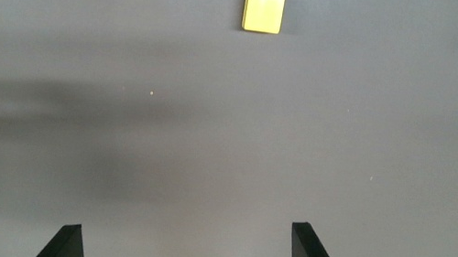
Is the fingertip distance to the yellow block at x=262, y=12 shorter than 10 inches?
no
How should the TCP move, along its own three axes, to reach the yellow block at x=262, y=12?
right: 3.3 inches; up: 5.6 inches; forward: 13.2 inches
